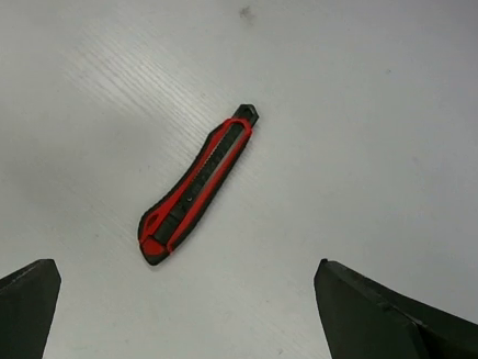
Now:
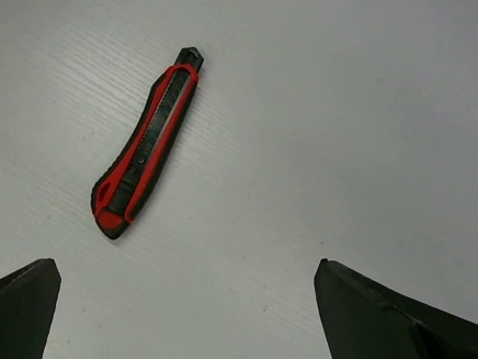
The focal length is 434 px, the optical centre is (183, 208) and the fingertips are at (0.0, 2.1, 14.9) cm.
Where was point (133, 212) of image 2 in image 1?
[174, 243]
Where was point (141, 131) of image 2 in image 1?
[193, 172]
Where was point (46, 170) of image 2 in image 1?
[102, 193]
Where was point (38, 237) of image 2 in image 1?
[85, 252]
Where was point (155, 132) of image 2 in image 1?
[206, 175]
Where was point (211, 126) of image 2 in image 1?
[255, 177]
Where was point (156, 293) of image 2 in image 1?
[182, 320]
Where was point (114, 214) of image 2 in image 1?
[157, 243]
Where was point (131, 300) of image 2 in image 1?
[158, 323]
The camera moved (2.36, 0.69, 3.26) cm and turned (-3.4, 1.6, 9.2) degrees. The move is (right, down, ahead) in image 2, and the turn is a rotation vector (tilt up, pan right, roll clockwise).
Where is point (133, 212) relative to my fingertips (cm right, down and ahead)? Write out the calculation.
In image 1: (174, 243)
Lens distortion: small
With the camera's turn undone = (174, 243) rotated by (3.4, -1.6, -9.2) degrees = (166, 219)
Parallax in x = 166 - 133 = 33 px
Pixels from centre = 166 - 183 = -17 px
Depth = (focal length * move right - pixels from centre * move ahead) / parallax = (434 * 2.36 - (-17) * 3.26) / 33 = (1024.24 - (-55.42)) / 33 = 1079.66 / 33 = 32.7 cm
Right of the camera = (x - centre x) * depth / focal length = (133 - 183) * 32.7 / 434 = -3.8 cm
Down from the camera = (y - centre y) * depth / focal length = (212 - 208) * 32.7 / 434 = 0.3 cm
From the fingertips = (right, down, depth) - fingertips = (-3.8, 0.3, 32.7) - (0.0, 2.1, 14.9) = (-3.8, -1.8, 17.8) cm
Between the fingers? no
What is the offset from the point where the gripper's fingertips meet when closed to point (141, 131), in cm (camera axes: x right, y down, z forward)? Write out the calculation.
In image 1: (193, 172)
Lens distortion: small
With the camera's turn undone = (193, 172) rotated by (3.4, -1.6, -9.2) degrees = (173, 146)
Parallax in x = 173 - 141 = 32 px
Pixels from centre = 173 - 183 = -10 px
Depth = (focal length * move right - pixels from centre * move ahead) / parallax = (434 * 2.36 - (-10) * 3.26) / 32 = (1024.24 - (-32.6)) / 32 = 1056.84 / 32 = 33.0 cm
Right of the camera = (x - centre x) * depth / focal length = (141 - 183) * 33.0 / 434 = -3.2 cm
Down from the camera = (y - centre y) * depth / focal length = (131 - 208) * 33.0 / 434 = -5.9 cm
From the fingertips = (right, down, depth) - fingertips = (-3.2, -5.9, 33.0) - (0.0, 2.1, 14.9) = (-3.2, -8.0, 18.1) cm
Between the fingers? no
